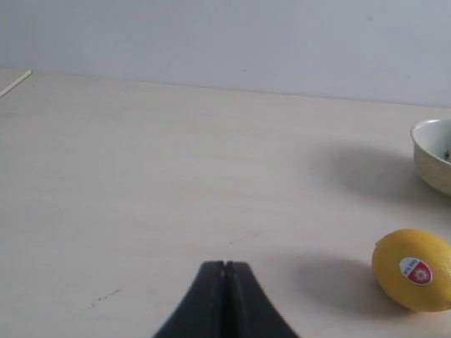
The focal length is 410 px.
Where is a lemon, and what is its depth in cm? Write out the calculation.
Position in the image: (421, 272)
Edge pixels: (420, 230), (420, 310)
Size in the image = 310 - 230 = 80 px
Real size: about 5.9 cm
Depth = focal length * real size / size in the image = 410 * 5.9 / 80 = 30.2 cm
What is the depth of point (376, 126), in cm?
59.1
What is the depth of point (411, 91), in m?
0.649
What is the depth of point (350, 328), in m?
0.312
